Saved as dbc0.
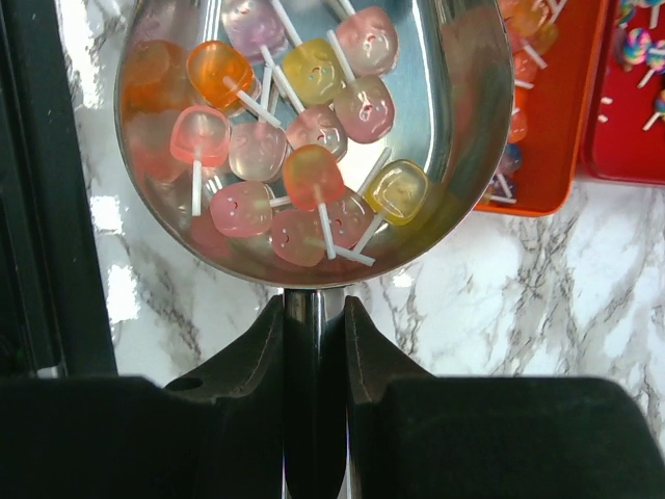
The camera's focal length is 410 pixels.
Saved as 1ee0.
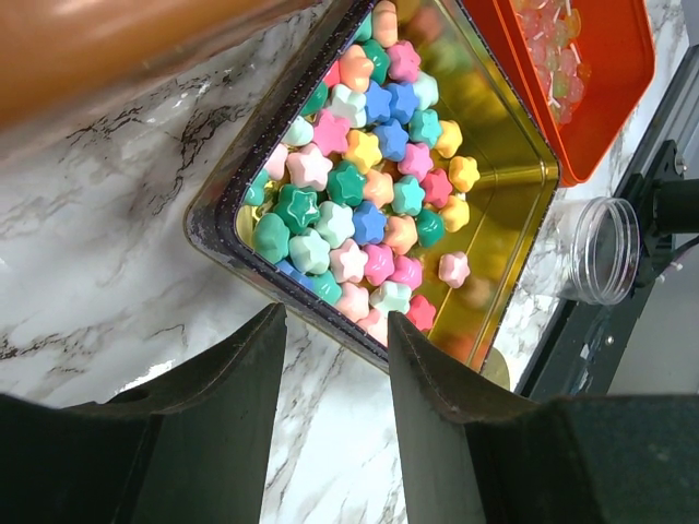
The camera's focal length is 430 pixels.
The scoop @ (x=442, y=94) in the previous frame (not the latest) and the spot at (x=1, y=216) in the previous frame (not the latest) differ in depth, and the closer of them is the scoop @ (x=442, y=94) in the previous frame (not the latest).
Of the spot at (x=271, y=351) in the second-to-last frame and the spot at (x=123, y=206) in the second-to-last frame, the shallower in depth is the spot at (x=271, y=351) in the second-to-last frame.
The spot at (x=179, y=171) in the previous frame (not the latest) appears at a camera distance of 12.1 cm.
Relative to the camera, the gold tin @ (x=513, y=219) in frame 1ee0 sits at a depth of 28.7 cm.
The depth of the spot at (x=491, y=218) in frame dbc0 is 31.7 cm.
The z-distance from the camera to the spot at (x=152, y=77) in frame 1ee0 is 13.6 cm.
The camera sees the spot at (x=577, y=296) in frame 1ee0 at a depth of 33.1 cm.
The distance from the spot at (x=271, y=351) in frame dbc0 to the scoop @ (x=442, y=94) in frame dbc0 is 10.5 cm.
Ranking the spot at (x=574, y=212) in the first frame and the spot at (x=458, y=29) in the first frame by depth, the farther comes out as the spot at (x=574, y=212) in the first frame.
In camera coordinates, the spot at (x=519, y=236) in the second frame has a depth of 27.5 cm.
